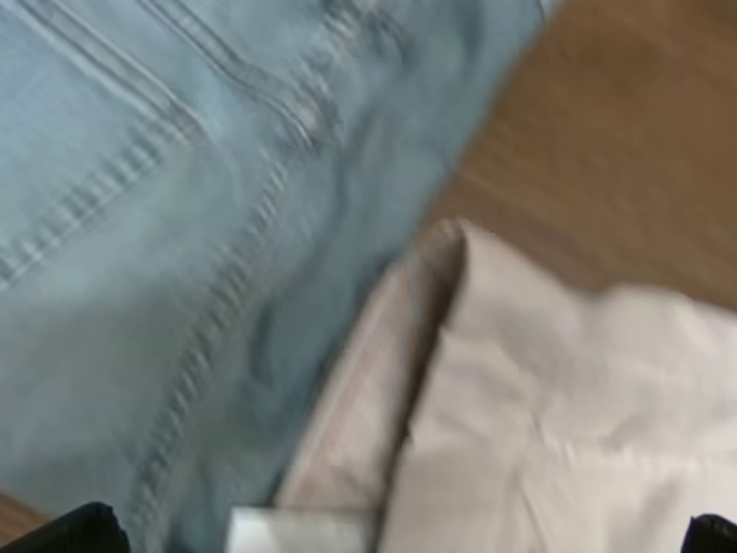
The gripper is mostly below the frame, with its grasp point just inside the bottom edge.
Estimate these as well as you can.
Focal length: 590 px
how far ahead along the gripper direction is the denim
I'd say 125 mm.

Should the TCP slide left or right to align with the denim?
left

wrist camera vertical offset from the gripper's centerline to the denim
A correction of 33 mm up.

